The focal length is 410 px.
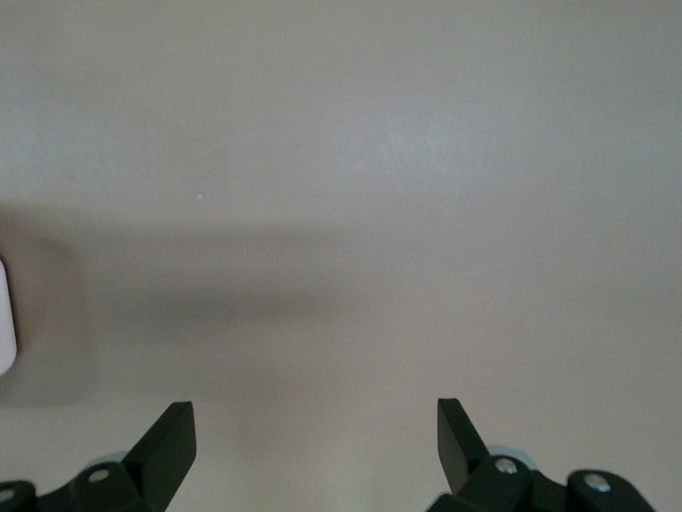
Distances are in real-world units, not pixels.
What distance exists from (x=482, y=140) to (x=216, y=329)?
1.471ft

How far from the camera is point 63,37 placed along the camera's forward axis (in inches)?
20.44

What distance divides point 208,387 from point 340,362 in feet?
0.652

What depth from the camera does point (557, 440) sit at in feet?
2.037

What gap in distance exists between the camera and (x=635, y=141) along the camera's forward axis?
1.783 feet

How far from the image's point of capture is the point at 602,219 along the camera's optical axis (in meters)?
0.562

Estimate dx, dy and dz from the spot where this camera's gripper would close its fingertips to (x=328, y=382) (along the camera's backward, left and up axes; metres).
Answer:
(-0.440, 0.011, -0.123)

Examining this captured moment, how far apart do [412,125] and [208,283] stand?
352mm

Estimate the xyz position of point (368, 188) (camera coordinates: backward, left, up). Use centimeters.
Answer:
(-55.5, -3.3, 9.3)

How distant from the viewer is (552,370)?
1.972ft

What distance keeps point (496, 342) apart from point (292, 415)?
317 millimetres

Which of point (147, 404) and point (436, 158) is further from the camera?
point (147, 404)

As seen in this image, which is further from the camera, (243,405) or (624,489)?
(243,405)

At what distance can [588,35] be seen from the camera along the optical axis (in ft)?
1.706

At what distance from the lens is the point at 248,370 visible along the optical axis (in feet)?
1.970

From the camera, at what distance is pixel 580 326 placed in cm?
58.9

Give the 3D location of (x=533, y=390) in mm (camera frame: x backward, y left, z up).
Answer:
(-607, -281, -197)

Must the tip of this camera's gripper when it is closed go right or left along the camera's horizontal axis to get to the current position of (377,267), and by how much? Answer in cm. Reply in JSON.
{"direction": "right", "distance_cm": 5.8}

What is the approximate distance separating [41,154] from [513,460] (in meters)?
0.654

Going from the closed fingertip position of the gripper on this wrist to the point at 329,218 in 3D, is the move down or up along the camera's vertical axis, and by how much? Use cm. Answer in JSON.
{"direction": "up", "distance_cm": 11.3}

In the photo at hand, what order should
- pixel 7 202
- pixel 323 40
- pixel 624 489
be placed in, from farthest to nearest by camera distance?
pixel 7 202, pixel 323 40, pixel 624 489

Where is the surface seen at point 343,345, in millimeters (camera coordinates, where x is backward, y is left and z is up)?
(-594, 0, -126)

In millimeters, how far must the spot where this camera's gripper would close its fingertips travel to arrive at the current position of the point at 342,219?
414

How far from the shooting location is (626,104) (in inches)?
21.06

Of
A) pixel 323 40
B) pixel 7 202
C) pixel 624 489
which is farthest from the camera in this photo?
pixel 7 202

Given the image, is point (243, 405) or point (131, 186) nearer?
point (131, 186)

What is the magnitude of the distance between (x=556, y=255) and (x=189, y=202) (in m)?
0.511
